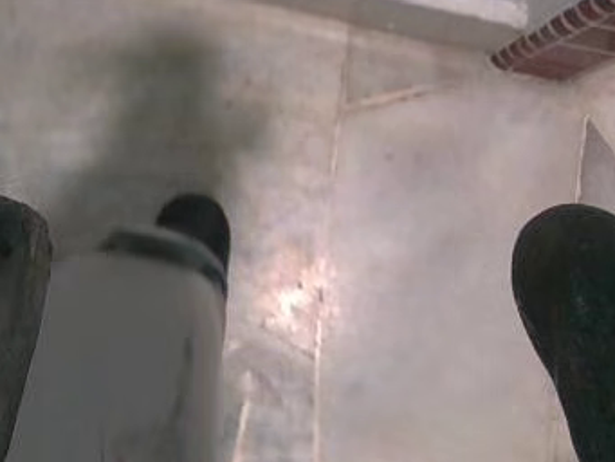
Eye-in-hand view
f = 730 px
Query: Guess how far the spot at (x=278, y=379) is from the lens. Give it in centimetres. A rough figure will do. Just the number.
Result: 65
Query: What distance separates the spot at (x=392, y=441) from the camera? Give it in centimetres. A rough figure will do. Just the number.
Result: 66
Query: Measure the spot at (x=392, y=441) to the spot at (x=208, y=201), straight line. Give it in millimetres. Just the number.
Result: 266
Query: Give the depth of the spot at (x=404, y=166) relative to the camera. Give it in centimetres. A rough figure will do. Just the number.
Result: 65
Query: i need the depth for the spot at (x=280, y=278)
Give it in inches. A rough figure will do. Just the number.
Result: 25
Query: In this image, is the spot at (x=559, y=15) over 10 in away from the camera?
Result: yes
